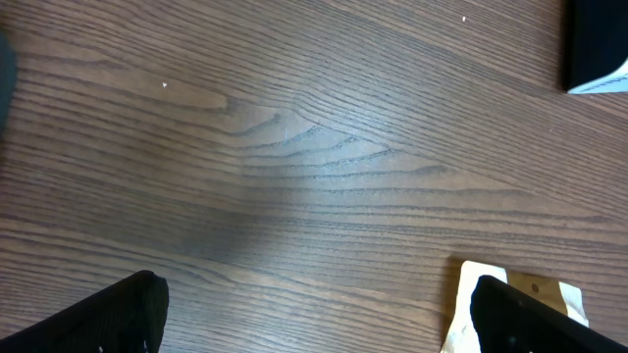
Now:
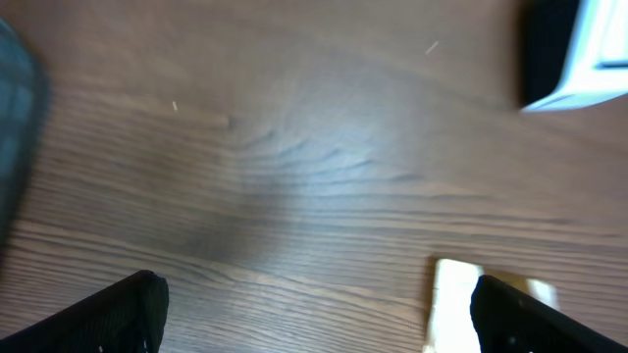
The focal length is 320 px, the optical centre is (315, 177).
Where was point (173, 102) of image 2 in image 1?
[162, 81]
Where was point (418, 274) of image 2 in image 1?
[437, 275]
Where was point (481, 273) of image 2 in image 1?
[505, 274]
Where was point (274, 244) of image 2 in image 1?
[278, 243]
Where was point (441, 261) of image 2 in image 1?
[464, 263]
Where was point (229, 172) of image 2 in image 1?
[227, 161]
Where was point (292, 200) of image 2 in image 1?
[300, 194]
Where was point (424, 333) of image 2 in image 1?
[442, 339]
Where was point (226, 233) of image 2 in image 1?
[225, 231]
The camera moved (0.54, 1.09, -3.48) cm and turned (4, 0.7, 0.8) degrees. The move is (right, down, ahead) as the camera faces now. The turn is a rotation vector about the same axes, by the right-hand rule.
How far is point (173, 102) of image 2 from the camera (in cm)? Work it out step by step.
Match in image 1: (162, 81)
Lens distortion: small
With the camera's turn undone = (162, 81) rotated by (-4, -0.7, -0.8) degrees = (159, 107)
Parallax in x = 159 − 173 = -14 px
Pixels from centre = 159 − 315 = -156 px
Depth = (focal length × move right − pixels from centre × move ahead) / parallax = (320 × 0.54 − (-156) × (-3.48)) / (-14) = (172.8 − 542.88) / (-14) = -370.08 / (-14) = 26.4 cm
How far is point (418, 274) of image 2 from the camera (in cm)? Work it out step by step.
Match in image 1: (437, 275)
Lens distortion: small
With the camera's turn undone = (437, 275) rotated by (-4, -0.7, -0.8) degrees = (437, 298)
Parallax in y = 298 − 274 = 24 px
Pixels from centre = 298 − 177 = 121 px
Depth = (focal length × move down − pixels from centre × move ahead) / parallax = (320 × 1.09 − 121 × (-3.48)) / 24 = (348.8 − (-421.08)) / 24 = 769.88 / 24 = 32.1 cm
